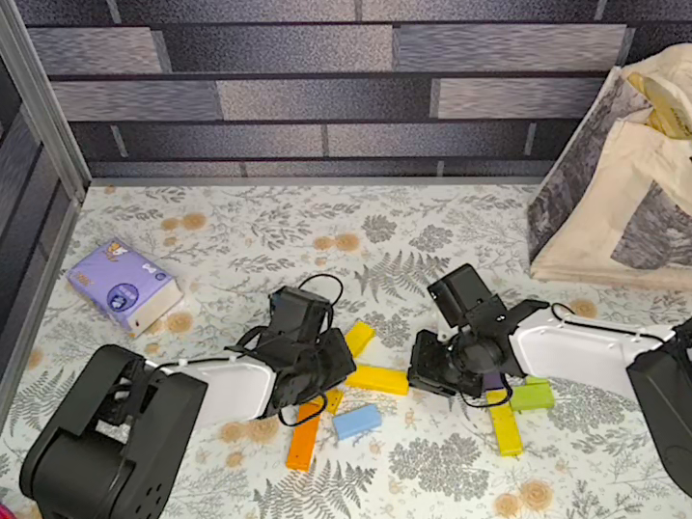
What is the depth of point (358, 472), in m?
0.907
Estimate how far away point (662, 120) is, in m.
0.946
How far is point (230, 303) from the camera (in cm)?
107.8
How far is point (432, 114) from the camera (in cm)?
117.6
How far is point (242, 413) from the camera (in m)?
0.683
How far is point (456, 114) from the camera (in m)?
1.174
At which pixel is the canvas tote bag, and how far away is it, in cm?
(674, 167), 88.9 cm
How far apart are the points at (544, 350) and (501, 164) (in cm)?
62.7
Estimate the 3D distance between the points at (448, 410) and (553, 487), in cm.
16.6
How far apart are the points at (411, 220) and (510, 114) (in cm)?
24.2
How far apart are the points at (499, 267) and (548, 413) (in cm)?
25.8
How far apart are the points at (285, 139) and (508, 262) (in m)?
0.436
